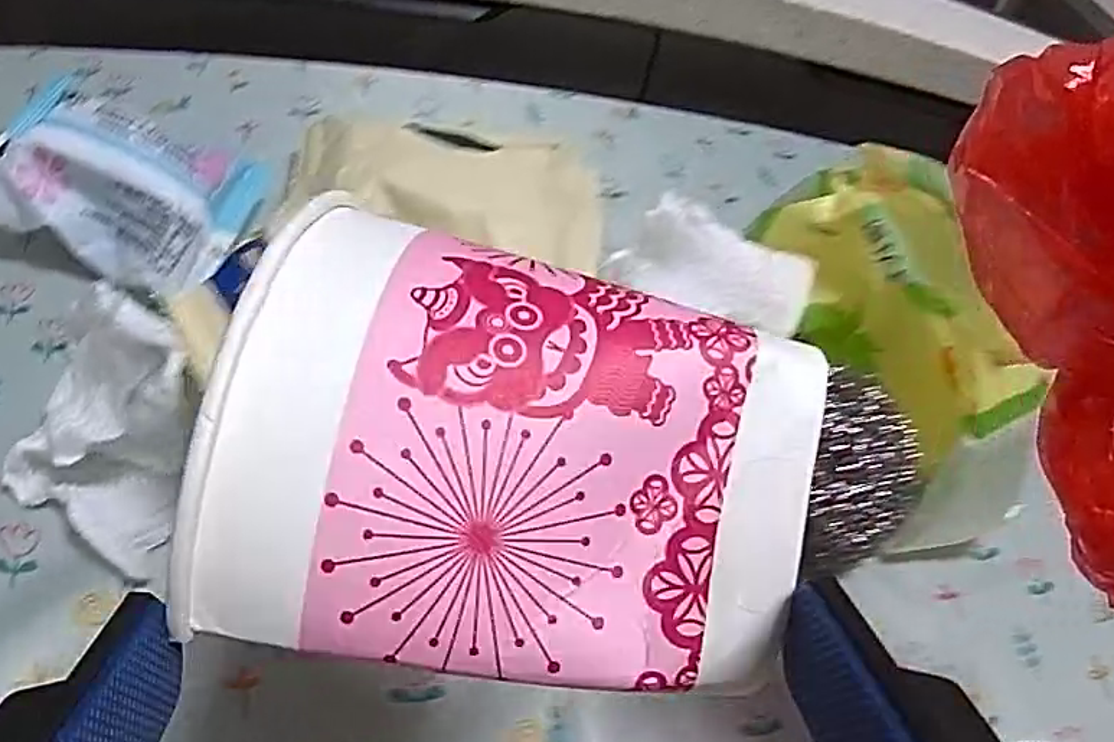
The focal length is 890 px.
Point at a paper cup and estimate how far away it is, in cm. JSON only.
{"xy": [450, 451], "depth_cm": 11.5}
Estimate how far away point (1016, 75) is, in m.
0.141
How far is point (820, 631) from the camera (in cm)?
10.6
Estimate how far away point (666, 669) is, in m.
0.116
